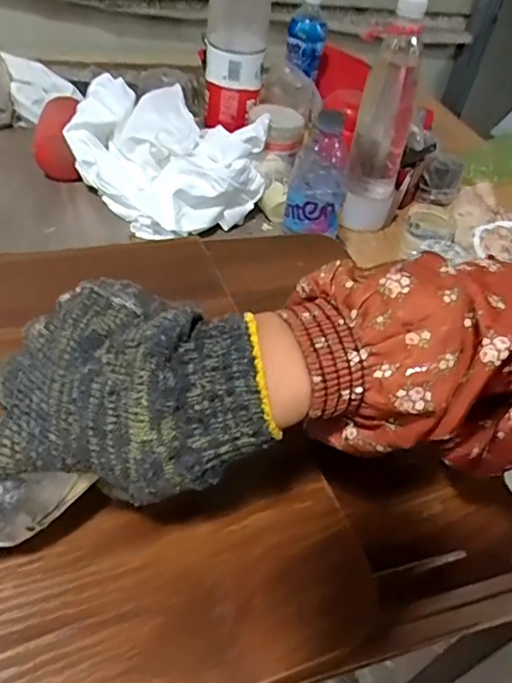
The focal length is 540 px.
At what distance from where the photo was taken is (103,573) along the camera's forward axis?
276mm

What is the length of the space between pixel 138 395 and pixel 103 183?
56.8cm

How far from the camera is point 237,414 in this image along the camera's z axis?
0.225 m

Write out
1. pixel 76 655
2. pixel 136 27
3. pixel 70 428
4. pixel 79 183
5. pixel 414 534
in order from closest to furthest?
pixel 70 428
pixel 76 655
pixel 414 534
pixel 79 183
pixel 136 27

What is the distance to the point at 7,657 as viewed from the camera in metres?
0.244

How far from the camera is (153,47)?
3.580ft

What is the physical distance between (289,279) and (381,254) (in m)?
0.306

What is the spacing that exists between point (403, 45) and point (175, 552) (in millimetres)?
598

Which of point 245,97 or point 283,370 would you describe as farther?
point 245,97

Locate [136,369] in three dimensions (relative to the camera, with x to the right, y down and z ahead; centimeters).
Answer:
(-4.7, 1.1, 21.5)

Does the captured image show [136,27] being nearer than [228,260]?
No

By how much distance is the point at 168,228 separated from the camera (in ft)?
2.230

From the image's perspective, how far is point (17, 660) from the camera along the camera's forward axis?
0.244 meters

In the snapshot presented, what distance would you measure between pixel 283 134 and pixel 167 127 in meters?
0.170

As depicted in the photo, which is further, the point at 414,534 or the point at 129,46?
the point at 129,46

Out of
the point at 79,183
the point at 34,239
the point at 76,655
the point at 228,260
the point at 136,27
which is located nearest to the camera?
the point at 76,655

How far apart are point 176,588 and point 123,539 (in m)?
0.039

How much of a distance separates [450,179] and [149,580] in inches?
30.14

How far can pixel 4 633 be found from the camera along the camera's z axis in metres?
0.251

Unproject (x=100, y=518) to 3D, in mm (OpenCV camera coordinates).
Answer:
(-83, 95, 292)

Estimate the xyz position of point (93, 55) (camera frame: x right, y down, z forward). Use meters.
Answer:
(-0.333, -0.585, 1.115)

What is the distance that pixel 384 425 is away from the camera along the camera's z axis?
0.256 meters

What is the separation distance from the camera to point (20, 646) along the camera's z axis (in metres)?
0.248
